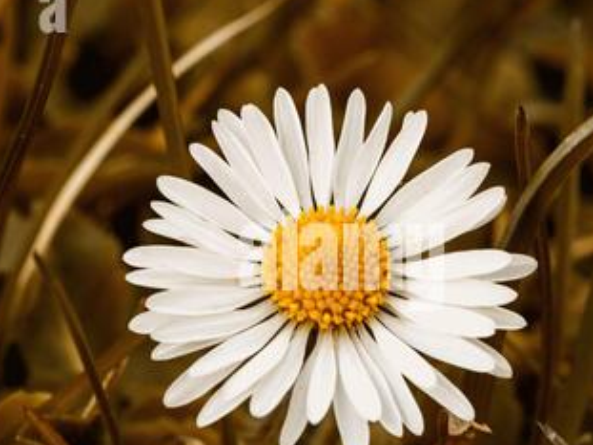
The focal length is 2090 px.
### how far away is the daisy flower located at [323, 274] from the white petal located at [189, 262]
I need it in inches.
0.3 inches

### Please report the distance between the lens and the yellow pollen disc.
Options: 10.4 inches | 4.8 inches | 22.4 inches
4.8 inches

